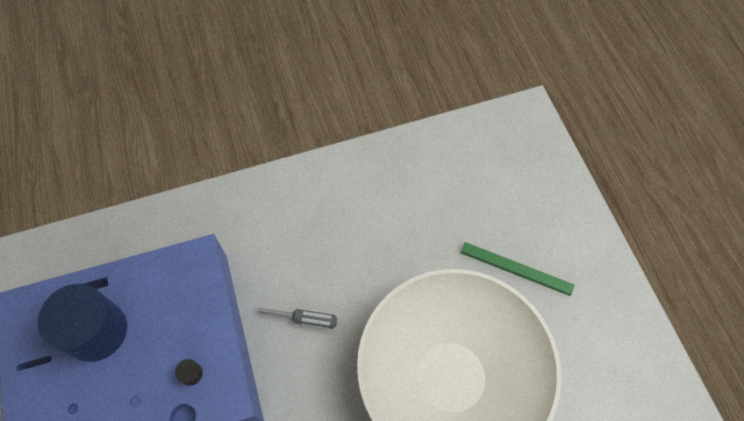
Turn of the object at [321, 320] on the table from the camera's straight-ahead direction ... 81°
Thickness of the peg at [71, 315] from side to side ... 5 cm
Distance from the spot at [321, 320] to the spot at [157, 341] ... 14 cm
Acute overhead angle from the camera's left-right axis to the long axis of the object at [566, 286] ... 23°
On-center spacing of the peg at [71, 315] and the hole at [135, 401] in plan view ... 7 cm
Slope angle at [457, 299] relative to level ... 47°
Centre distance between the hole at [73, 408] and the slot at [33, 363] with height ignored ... 5 cm
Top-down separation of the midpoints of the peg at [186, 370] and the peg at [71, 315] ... 9 cm
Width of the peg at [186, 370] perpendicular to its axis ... 2 cm
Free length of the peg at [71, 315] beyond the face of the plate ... 5 cm
